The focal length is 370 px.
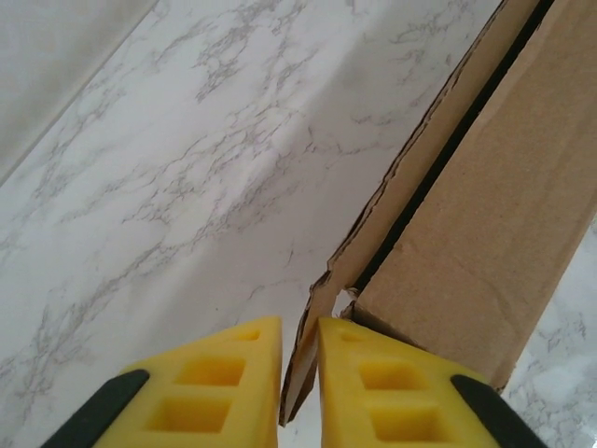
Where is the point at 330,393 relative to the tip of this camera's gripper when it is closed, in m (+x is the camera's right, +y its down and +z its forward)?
(0.005, -0.001, -0.034)

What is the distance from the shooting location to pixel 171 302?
1.046 ft

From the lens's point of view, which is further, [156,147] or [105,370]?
[156,147]

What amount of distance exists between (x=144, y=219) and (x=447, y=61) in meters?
0.332

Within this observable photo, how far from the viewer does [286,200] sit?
13.02 inches

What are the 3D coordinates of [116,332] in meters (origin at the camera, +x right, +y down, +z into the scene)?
(-0.160, 0.097, 0.320)

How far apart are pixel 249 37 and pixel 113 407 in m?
0.443

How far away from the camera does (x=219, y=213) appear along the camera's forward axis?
0.342 metres

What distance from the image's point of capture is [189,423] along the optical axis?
0.199 feet

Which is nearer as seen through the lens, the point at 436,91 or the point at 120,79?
the point at 436,91

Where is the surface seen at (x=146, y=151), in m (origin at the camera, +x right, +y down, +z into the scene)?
(-0.162, -0.076, 0.393)

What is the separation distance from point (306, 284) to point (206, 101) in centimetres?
23.6

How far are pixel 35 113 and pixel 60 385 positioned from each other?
0.334m

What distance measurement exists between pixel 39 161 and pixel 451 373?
1.648ft

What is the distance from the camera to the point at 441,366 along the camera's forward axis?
0.068 metres

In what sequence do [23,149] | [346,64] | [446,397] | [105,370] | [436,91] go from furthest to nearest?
[23,149] → [346,64] → [436,91] → [105,370] → [446,397]

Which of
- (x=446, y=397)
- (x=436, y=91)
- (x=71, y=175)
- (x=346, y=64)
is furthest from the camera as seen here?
(x=71, y=175)

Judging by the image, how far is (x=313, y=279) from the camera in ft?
0.976

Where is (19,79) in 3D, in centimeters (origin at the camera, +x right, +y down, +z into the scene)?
(-32.8, -16.8, 42.6)

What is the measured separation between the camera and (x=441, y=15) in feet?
1.216

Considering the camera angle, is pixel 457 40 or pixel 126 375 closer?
pixel 126 375

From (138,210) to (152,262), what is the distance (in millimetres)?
62

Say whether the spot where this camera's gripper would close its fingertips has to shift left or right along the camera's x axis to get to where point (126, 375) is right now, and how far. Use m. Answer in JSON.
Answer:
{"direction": "left", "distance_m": 0.031}

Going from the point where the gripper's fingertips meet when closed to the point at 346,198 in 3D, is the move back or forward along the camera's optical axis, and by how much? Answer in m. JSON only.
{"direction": "forward", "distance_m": 0.223}

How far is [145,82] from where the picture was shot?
43.6 centimetres

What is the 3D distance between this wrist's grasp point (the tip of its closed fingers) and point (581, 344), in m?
0.240

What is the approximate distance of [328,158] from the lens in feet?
1.106
